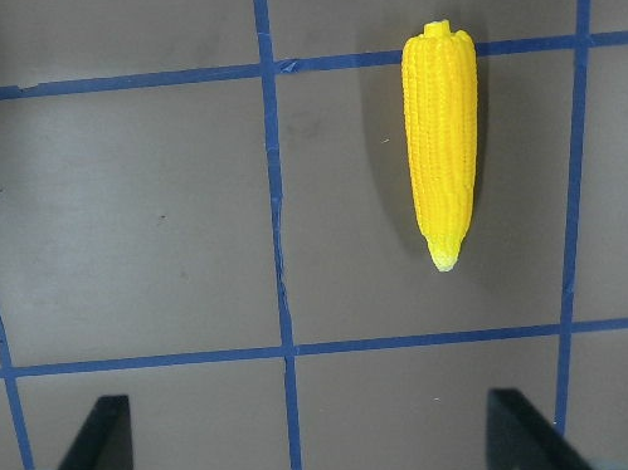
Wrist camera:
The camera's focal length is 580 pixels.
### Let me know the depth of the corn at (439,71). Roughly is fine. Tell me briefly.
About 396 mm from the camera.

### How long does the corn at (439,71) measure from end to end? Roughly is fine. Tell me briefly.
Estimated 185 mm.

### Please check if the corn at (439,71)'s width goes beyond 91 mm.
no

